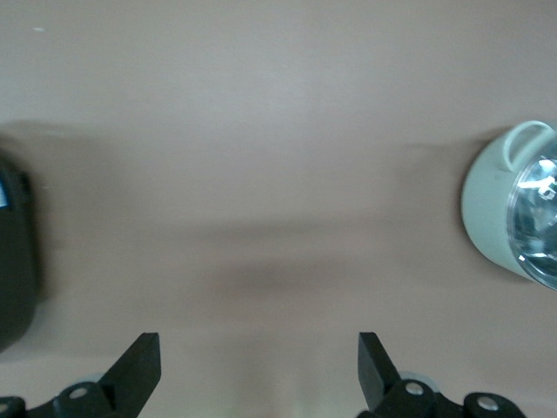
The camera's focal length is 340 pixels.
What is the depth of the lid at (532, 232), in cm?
47.1
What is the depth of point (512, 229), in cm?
46.0
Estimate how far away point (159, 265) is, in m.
0.589
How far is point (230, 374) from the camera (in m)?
0.631
